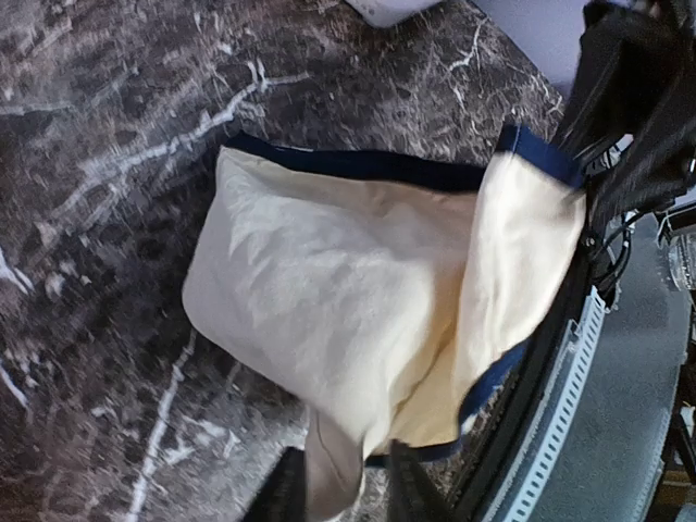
Which is more close to camera, the spot at pixel [607, 103] or the spot at pixel [413, 463]? Answer in a sentence. -> In this photo, of the spot at pixel [607, 103] and the spot at pixel [413, 463], the one closer to the camera is the spot at pixel [413, 463].
what depth is the spot at pixel [552, 152] at
I need it in centimeters. Answer in a sentence. -> Along the camera's viewing axis, the spot at pixel [552, 152] is 12.9 cm out.
What's the camera's distance to the spot at pixel [161, 318], in centimeters? Answer in a sentence. -> The camera's distance to the spot at pixel [161, 318] comes out to 21.1 cm.
Which object has the greater depth, the spot at pixel [284, 458] or the spot at pixel [164, 61]? Answer in a sentence. -> Looking at the spot at pixel [284, 458] and the spot at pixel [164, 61], the one further back is the spot at pixel [164, 61].
The spot at pixel [207, 184] is how far from the camera, in centimeters? Answer in a sentence. -> The spot at pixel [207, 184] is at a depth of 23.9 cm.
How far would I have to move to get from the spot at pixel [164, 61] to the spot at pixel [161, 318] in a straight line, in centimeters? Answer in a sentence. -> From the spot at pixel [164, 61] to the spot at pixel [161, 318] it is 19.6 cm.
